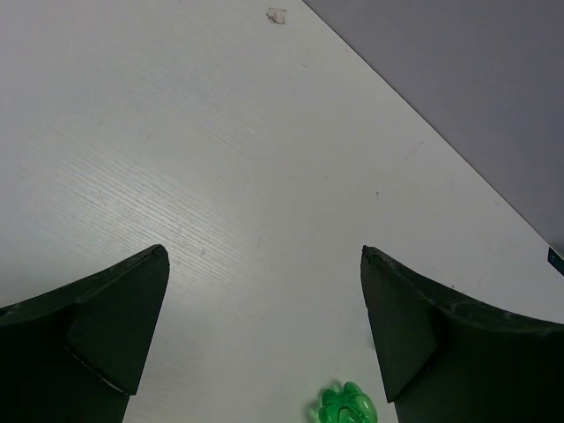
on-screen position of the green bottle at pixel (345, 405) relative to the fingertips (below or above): Below
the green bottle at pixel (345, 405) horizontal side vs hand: Right
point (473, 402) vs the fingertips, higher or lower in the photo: Lower
